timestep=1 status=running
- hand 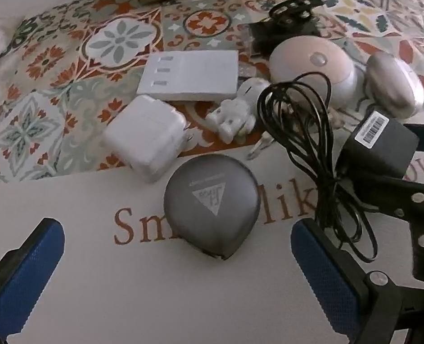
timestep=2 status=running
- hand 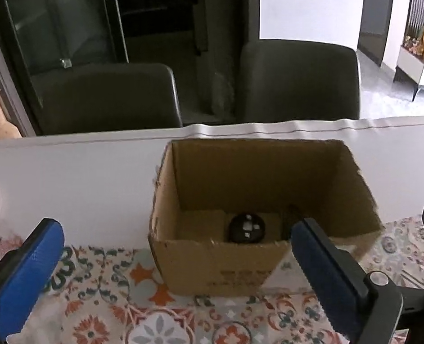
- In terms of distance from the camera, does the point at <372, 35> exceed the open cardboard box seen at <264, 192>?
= yes
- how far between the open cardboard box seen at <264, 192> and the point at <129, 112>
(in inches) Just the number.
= 15.5
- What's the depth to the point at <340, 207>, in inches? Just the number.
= 13.5
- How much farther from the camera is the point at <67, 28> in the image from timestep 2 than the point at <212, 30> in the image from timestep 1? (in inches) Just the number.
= 38.3
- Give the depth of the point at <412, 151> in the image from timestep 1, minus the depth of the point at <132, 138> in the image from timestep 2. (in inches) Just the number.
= -17.8
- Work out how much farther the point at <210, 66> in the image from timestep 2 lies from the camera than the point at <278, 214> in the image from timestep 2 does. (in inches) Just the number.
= 45.6
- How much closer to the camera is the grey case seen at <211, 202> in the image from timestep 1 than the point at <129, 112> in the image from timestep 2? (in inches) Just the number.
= 19.0
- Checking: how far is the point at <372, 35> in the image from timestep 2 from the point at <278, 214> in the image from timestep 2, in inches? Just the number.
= 141.5
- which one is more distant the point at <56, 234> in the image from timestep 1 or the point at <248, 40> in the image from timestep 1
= point at <248, 40> in the image from timestep 1
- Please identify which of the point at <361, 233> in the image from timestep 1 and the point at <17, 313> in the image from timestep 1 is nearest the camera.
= point at <17, 313> in the image from timestep 1
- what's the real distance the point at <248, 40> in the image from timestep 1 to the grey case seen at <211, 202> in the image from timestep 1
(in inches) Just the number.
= 6.6
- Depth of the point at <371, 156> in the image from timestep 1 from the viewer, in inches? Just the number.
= 5.5
